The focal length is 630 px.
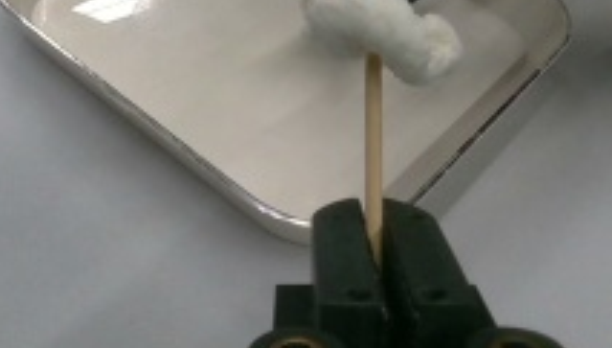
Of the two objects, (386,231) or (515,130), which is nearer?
(386,231)

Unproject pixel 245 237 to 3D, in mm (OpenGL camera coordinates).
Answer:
(-16, -17, -164)

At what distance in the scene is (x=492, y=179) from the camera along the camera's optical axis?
191mm

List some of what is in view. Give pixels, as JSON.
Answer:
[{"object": "wooden skewer", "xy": [374, 122]}]

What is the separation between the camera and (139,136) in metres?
0.181

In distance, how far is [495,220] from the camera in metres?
0.181

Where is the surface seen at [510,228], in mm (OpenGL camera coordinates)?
(59, -16, -180)

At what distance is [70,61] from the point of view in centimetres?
17.0

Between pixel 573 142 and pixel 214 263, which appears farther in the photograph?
pixel 573 142

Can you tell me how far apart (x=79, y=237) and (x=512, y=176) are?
128 millimetres

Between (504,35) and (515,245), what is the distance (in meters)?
0.093

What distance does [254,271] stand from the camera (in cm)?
15.8

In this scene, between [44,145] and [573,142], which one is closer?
[44,145]

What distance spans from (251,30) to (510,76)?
91 mm

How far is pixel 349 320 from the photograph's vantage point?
74 millimetres

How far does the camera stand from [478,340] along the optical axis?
65 millimetres

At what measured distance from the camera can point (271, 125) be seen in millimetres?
189

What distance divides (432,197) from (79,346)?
10.4 centimetres
